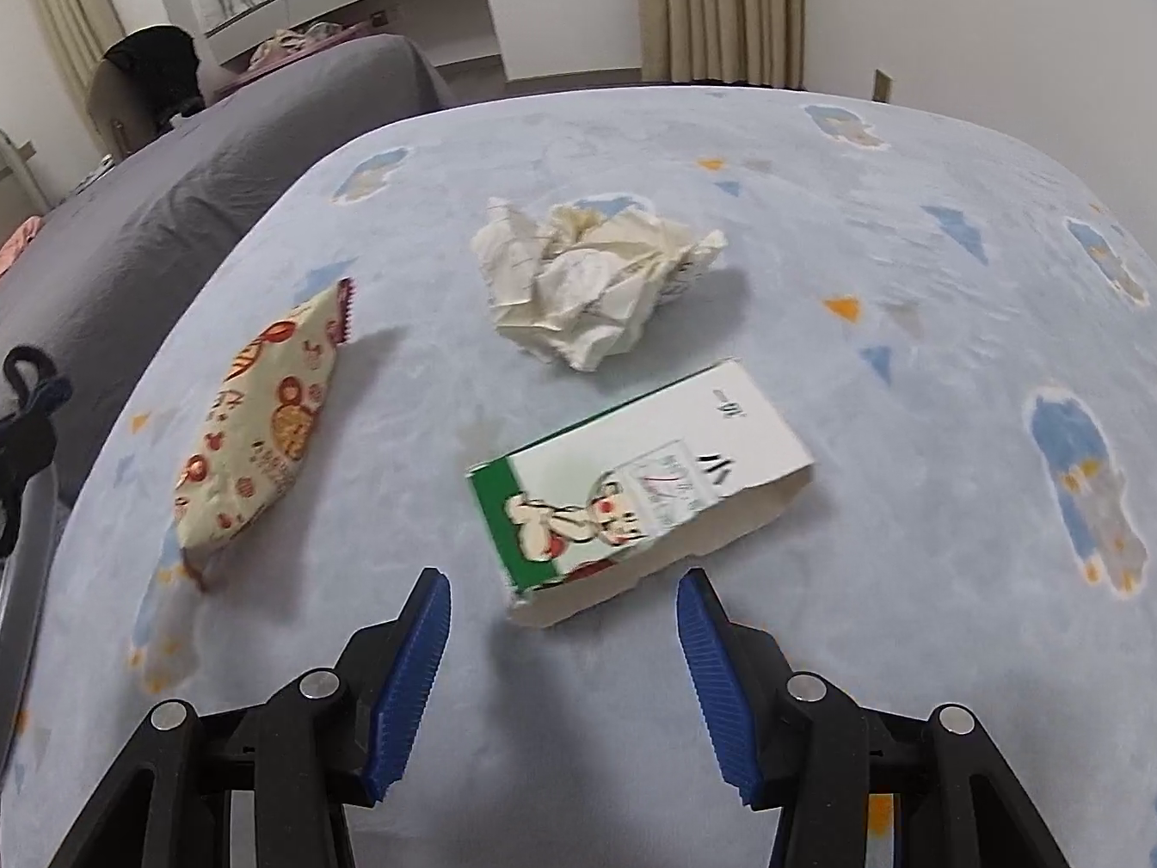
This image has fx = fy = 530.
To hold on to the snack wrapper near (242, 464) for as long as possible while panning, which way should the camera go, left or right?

Left

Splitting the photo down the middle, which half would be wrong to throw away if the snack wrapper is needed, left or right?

Left

